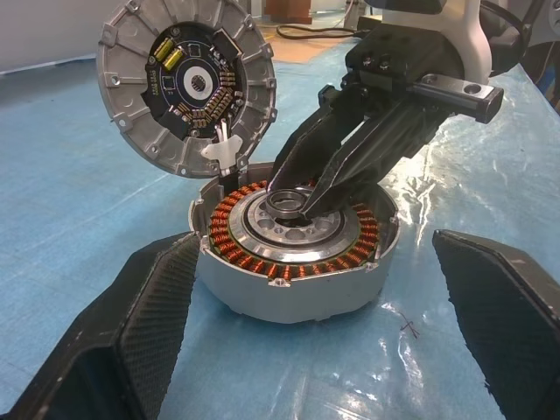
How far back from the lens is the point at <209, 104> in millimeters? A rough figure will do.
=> I'd say 174mm.
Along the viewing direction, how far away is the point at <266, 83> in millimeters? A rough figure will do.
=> Looks like 189mm.
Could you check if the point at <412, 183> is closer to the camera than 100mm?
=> no
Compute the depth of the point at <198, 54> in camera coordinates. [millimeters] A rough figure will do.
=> It's roughly 167mm from the lens.
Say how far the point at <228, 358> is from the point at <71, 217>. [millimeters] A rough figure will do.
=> It comes to 140mm.
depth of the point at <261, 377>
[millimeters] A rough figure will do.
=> The depth is 129mm.
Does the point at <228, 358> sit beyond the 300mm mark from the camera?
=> no
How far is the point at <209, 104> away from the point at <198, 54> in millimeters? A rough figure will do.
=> Estimated: 24mm.
